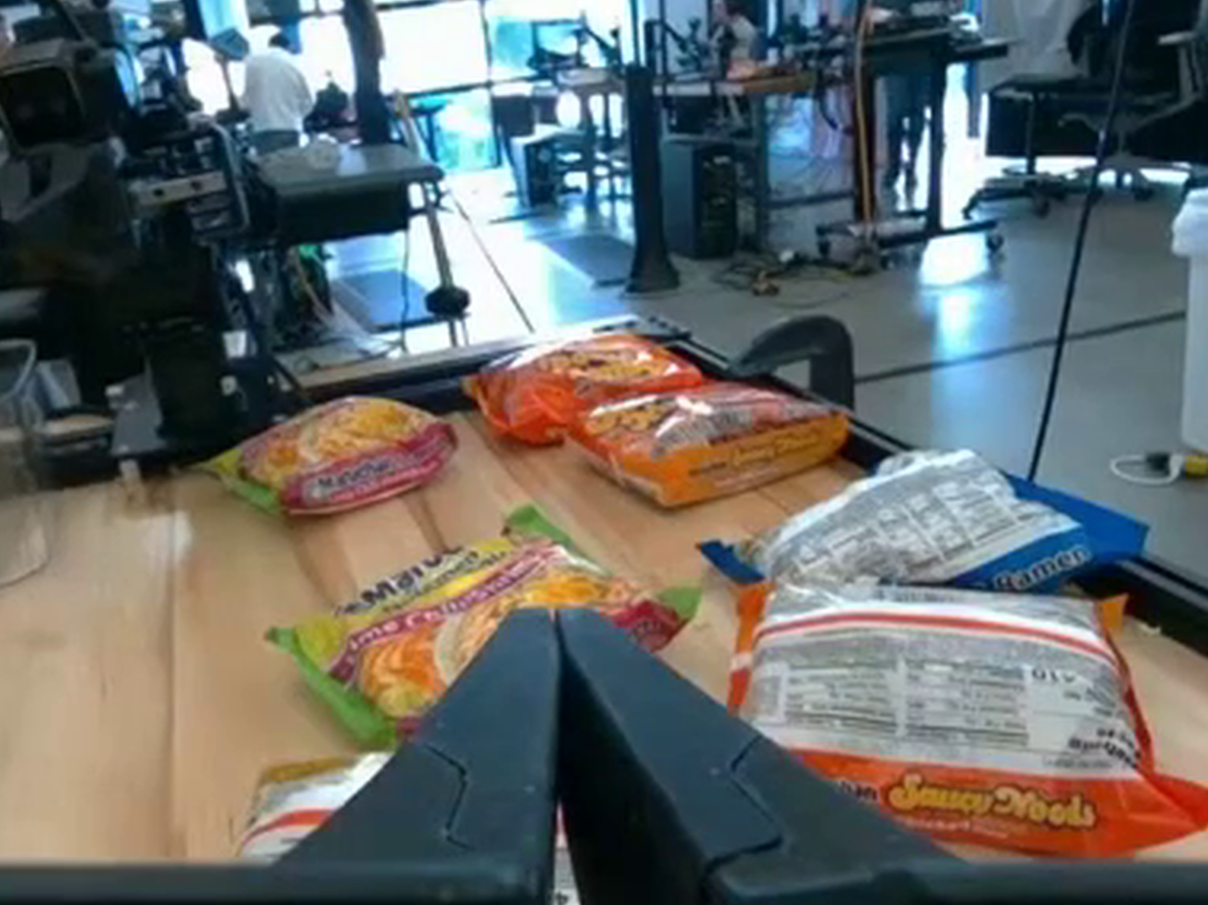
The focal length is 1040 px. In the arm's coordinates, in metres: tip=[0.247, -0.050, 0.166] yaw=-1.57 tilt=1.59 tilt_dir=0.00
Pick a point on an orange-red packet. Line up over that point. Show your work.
Orange-red packet: pixel (951, 699)
Where the gripper would land: below the picture
Error right in the picture ≈ 0.127 m
Error up in the picture ≈ 0.183 m
Picture right, in the arm's axes = (cos(yaw), sin(yaw)) = (cos(-1.57), sin(-1.57)) = (0.001, -1.000)
Picture up, in the arm's axes = (-sin(yaw), cos(yaw)) = (1.000, 0.001)
Move = error right × picture right + error up × picture up = 0.127 × (0.001, -1.000) + 0.183 × (1.000, 0.001) = (0.183, -0.127) m
Target = tip + move = (0.247, -0.050) + (0.183, -0.127) = (0.430, -0.177) m
Distance to move = √(0.183² + (-0.127)²) = 0.223 m
Lined up to begin with (within 0.02 m)? 0.223 ≥ 0.02, so no
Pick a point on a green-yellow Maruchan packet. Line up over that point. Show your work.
Green-yellow Maruchan packet: pixel (384, 651)
Where the gripper would land: below the picture
Error right in the picture ≈ -0.058 m
Error up in the picture ≈ 0.262 m
Picture right, in the arm's axes = (cos(yaw), sin(yaw)) = (cos(-1.57), sin(-1.57)) = (0.001, -1.000)
Picture up, in the arm's axes = (-sin(yaw), cos(yaw)) = (1.000, 0.001)
Move = error right × picture right + error up × picture up = -0.058 × (0.001, -1.000) + 0.262 × (1.000, 0.001) = (0.262, 0.058) m
Target = tip + move = (0.247, -0.050) + (0.262, 0.058) = (0.509, 0.008) m
Distance to move = √(0.262² + 0.058²) = 0.268 m
Lined up to begin with (within 0.02 m)? 0.268 ≥ 0.02, so no
